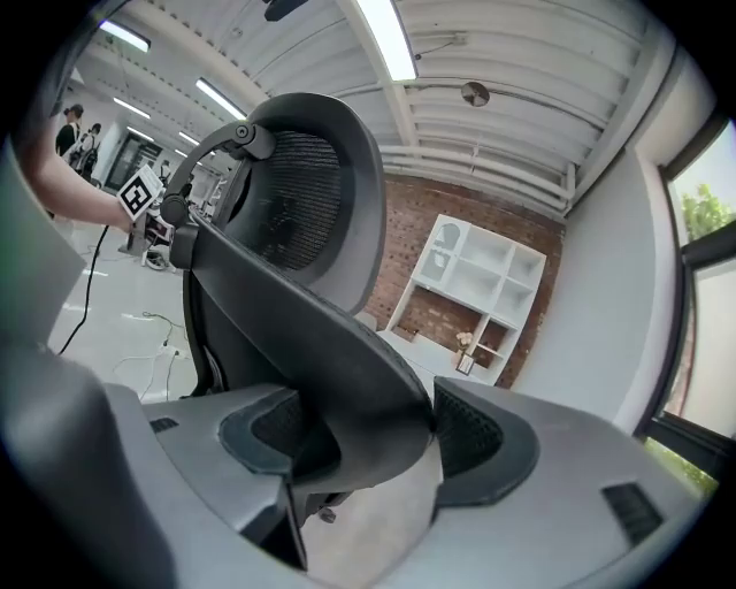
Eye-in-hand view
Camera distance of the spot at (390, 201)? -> ~200 centimeters
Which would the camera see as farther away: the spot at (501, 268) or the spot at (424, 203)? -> the spot at (424, 203)
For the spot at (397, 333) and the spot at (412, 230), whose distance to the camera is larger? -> the spot at (412, 230)
